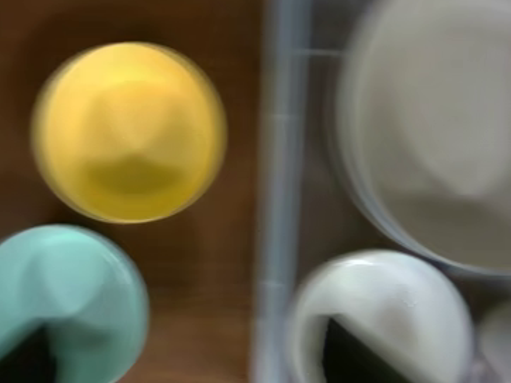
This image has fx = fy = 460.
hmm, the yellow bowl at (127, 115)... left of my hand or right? left
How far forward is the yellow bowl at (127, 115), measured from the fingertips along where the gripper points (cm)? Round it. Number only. 26
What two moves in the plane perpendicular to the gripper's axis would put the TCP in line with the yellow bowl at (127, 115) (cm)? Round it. 5 to the left, 4 down
